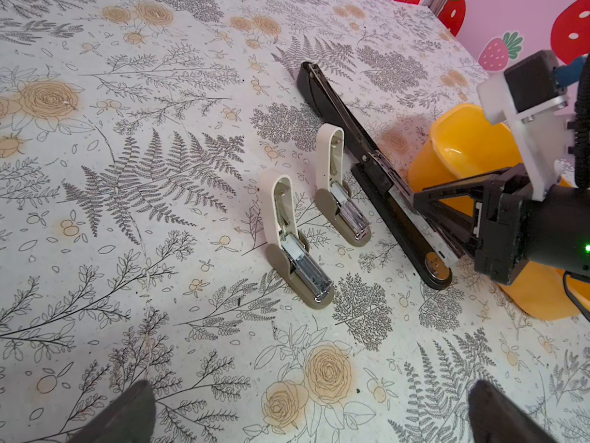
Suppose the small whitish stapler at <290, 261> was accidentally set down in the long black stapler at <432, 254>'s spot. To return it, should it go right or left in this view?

Left

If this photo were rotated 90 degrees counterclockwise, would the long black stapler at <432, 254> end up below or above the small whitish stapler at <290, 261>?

Above

